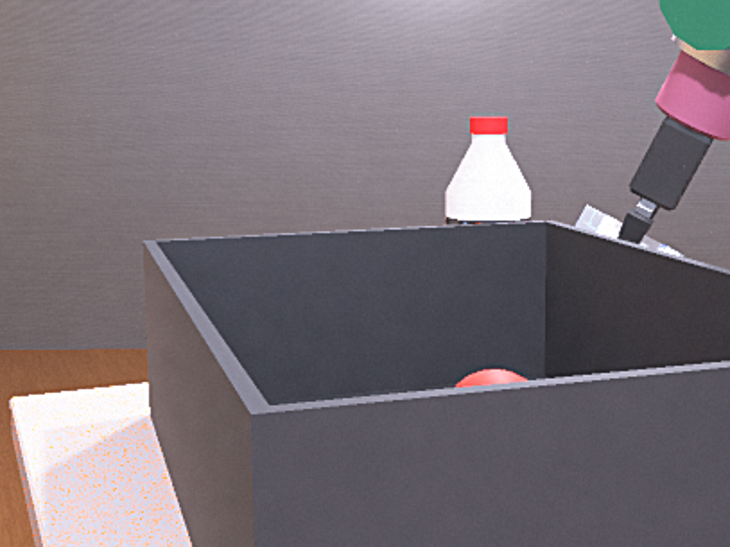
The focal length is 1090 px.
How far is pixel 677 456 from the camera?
1.332 feet

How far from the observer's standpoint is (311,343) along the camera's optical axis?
0.773 meters

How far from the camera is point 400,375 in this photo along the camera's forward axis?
0.796 metres

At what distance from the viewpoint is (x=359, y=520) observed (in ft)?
1.227

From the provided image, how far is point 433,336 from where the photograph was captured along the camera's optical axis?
2.617 feet

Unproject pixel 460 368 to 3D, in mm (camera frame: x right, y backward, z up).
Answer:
(70, -808, -70)

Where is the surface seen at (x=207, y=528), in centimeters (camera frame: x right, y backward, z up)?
(-6.9, -48.4, -11.1)

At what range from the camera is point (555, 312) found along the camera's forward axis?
804 millimetres

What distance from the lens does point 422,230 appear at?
78.2 centimetres

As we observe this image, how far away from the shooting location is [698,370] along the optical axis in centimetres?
40.2

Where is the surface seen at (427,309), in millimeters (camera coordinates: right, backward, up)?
(46, -793, -26)

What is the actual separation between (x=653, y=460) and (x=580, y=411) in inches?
1.47

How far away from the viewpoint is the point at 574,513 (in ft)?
1.304
